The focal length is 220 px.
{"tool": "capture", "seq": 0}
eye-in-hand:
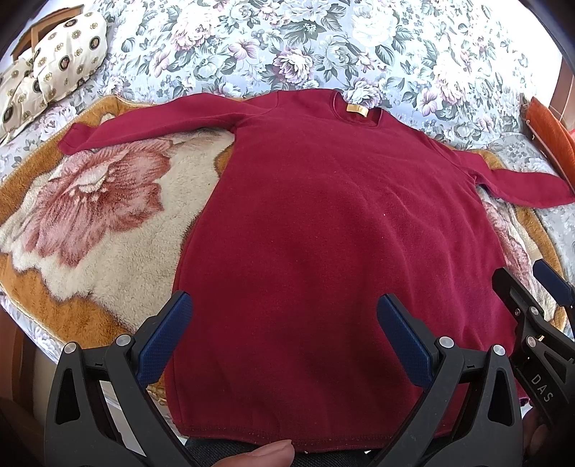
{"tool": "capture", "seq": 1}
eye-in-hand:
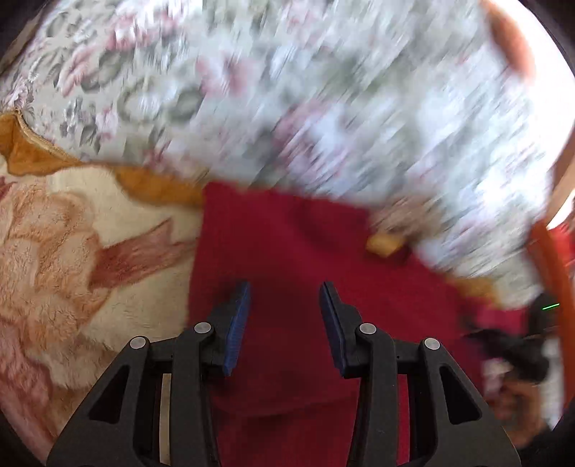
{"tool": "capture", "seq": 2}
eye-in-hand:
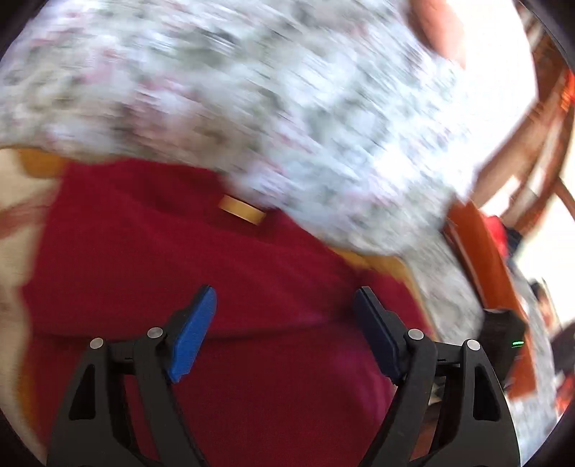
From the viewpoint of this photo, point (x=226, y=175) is 25.2 cm away.
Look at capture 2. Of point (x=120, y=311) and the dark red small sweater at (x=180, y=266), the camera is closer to point (x=120, y=311).
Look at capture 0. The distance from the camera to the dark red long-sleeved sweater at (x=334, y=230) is 16.9 cm.
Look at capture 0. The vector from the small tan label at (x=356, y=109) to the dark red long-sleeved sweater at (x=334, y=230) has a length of 33.4 cm.
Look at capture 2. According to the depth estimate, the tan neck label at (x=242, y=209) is 27.0 cm from the camera.
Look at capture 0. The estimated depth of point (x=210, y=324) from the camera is 12.5 cm.
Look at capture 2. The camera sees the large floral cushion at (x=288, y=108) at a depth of 24.0 cm.
